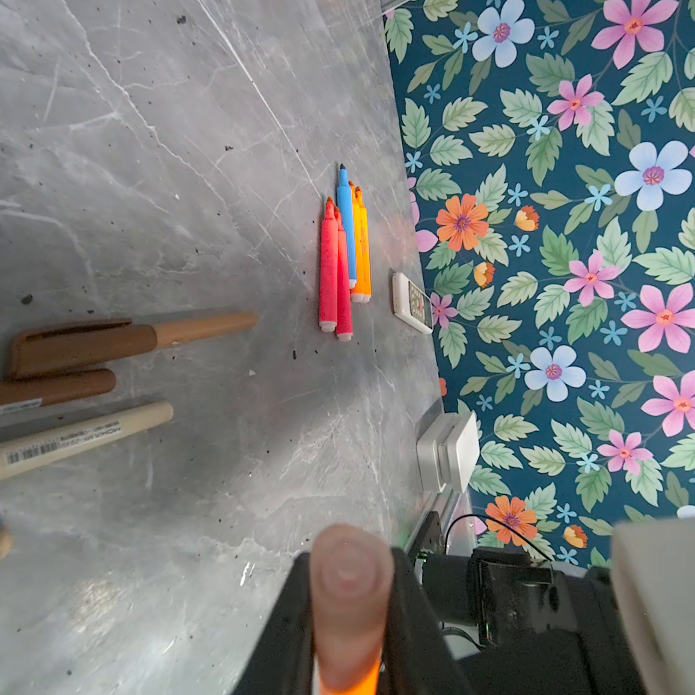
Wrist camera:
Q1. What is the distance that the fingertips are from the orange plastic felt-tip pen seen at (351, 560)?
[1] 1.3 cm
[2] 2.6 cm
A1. 2

